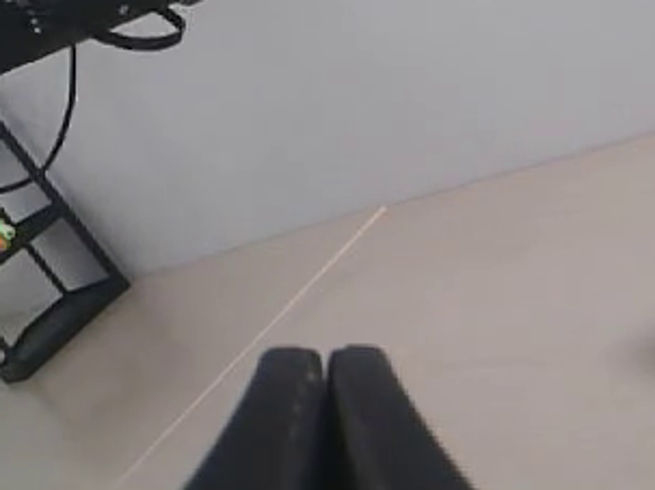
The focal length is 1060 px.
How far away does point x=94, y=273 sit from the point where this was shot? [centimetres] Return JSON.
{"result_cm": 180.1}
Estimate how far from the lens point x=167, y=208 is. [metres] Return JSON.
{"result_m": 1.498}
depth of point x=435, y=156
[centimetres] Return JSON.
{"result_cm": 107.8}
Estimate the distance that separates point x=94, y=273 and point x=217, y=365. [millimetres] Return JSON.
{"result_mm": 767}
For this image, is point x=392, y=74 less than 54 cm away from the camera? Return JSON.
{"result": false}
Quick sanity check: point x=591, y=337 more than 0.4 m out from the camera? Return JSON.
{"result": true}
